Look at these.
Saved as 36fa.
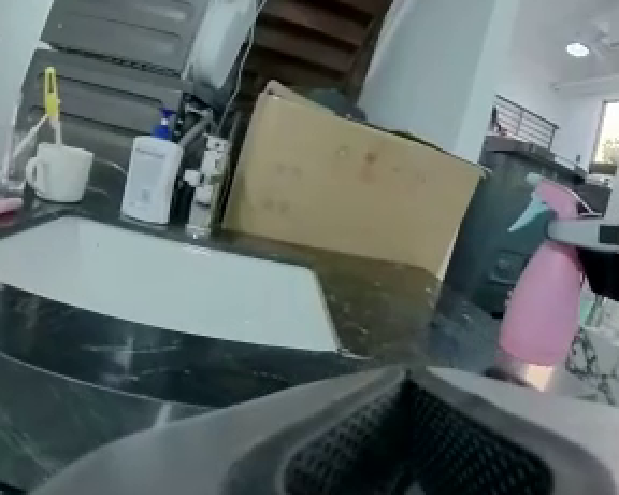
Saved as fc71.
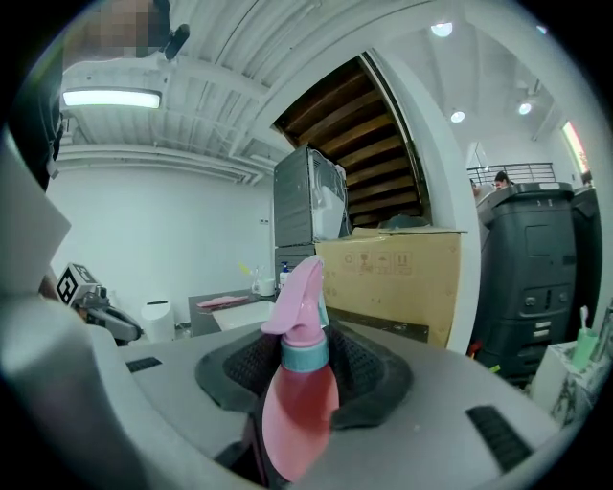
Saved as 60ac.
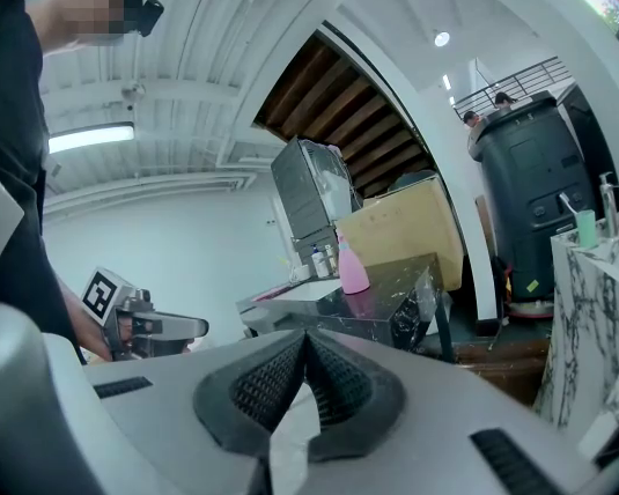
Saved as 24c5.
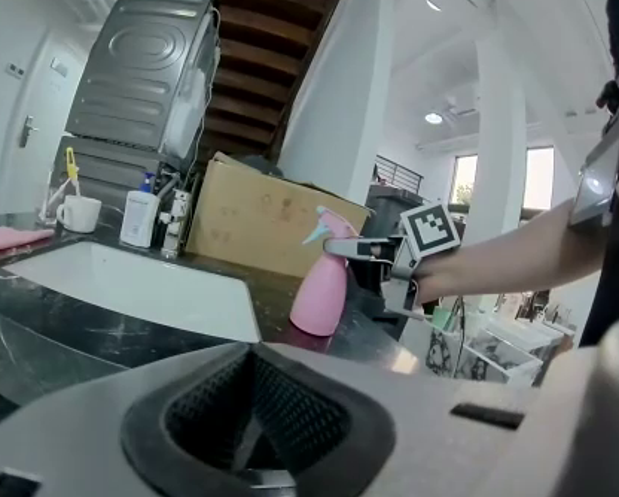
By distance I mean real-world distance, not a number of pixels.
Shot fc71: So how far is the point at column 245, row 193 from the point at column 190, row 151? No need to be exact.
about 1220mm
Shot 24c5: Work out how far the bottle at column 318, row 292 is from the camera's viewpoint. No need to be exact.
about 369mm
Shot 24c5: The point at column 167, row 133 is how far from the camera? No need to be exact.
about 713mm
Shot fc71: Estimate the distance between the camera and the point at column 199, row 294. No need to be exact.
about 1880mm
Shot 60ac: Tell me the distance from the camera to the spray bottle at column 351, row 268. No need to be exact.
about 507mm
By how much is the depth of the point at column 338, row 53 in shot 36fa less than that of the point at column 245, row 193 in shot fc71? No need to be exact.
337mm
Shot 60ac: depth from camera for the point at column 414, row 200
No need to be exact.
about 607mm
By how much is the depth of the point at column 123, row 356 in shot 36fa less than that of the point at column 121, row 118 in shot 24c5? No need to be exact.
360mm
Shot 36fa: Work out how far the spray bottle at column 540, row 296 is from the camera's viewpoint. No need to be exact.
about 284mm
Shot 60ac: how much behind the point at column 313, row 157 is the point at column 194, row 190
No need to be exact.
about 905mm
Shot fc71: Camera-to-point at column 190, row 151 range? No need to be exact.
about 1713mm
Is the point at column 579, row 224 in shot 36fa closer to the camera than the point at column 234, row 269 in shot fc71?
yep
